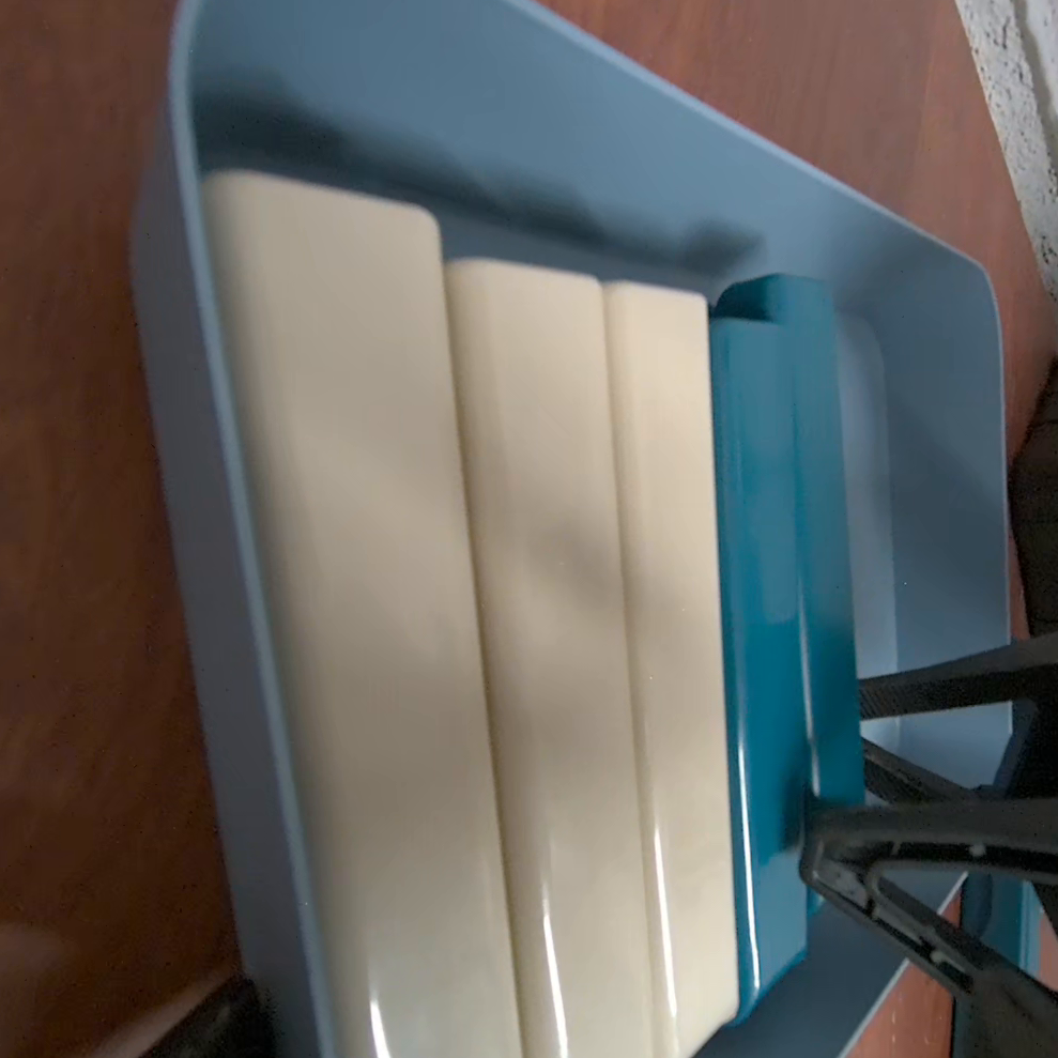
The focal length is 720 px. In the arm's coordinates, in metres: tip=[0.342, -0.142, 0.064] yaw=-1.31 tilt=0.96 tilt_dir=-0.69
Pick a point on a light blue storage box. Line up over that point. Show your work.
Light blue storage box: pixel (366, 66)
Spot straight below the gripper: (546, 947)
Offset right in the image ≈ -0.026 m
Offset up in the image ≈ 0.113 m
Image right, in the arm's axes = (cos(yaw), sin(yaw)) = (cos(-1.31), sin(-1.31)) = (0.258, -0.966)
Image up, in the arm's axes = (-sin(yaw), cos(yaw)) = (0.966, 0.258)
Move = offset right × image right + offset up × image up = -0.026 × (0.258, -0.966) + 0.113 × (0.966, 0.258) = (0.102, 0.054) m
Target = tip + move = (0.342, -0.142) + (0.102, 0.054) = (0.444, -0.088) m
Distance to move = √(0.102² + 0.054²) = 0.115 m
Lined up already (within 0.02 m)? 0.115 ≥ 0.02, so no
